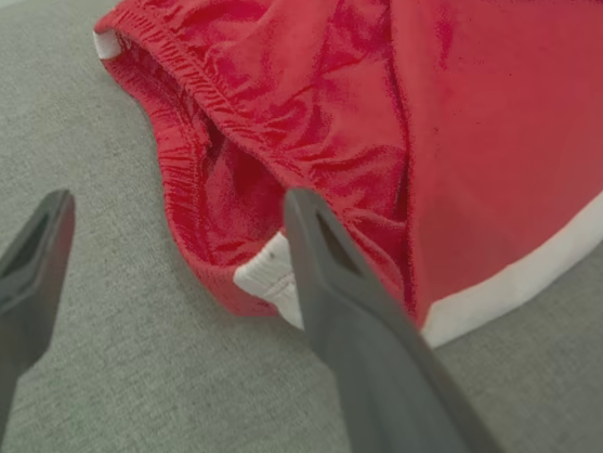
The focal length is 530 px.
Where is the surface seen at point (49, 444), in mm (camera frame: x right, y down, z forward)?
(-81, 72, 162)

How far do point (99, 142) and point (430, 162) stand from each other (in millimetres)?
149

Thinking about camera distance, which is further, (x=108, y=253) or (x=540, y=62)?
(x=540, y=62)

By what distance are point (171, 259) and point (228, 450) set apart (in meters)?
0.07

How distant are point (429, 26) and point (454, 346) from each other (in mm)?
163

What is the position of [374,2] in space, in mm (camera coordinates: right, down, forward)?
(39, -120, 290)

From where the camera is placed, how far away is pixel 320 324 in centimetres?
9.3

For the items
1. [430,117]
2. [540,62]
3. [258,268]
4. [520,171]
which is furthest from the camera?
[540,62]

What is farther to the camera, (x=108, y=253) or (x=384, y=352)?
(x=108, y=253)

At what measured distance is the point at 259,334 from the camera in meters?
0.19

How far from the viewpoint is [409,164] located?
0.22m

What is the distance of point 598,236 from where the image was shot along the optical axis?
0.24 metres

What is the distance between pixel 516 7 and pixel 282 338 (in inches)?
8.37

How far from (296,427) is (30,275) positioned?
4.85 inches

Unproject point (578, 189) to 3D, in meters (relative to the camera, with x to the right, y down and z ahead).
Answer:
(0.115, -0.017, 0.250)

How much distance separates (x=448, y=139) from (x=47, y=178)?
0.604 feet

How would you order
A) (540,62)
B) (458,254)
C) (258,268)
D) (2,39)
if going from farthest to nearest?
(2,39)
(540,62)
(458,254)
(258,268)

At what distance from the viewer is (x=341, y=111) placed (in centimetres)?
23.6

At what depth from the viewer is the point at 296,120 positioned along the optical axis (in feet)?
0.76

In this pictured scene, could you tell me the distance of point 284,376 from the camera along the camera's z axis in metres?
0.19

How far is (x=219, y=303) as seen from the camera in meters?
0.20

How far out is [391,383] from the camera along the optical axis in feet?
0.25

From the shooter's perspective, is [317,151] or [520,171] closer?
[317,151]
